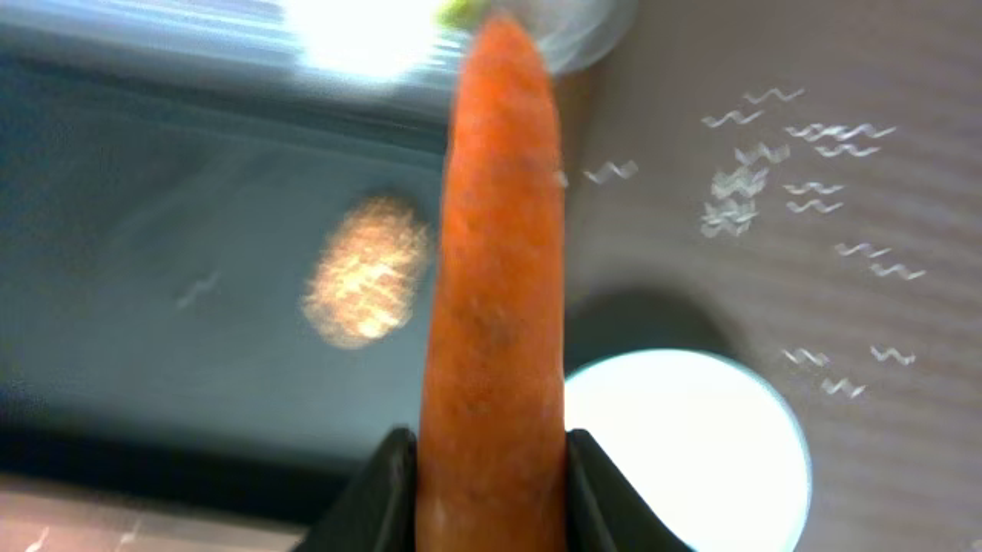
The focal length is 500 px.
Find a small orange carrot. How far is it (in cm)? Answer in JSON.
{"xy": [493, 431], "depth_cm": 7.7}
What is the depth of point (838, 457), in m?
0.257
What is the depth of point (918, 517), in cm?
26.1
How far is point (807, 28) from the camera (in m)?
0.245
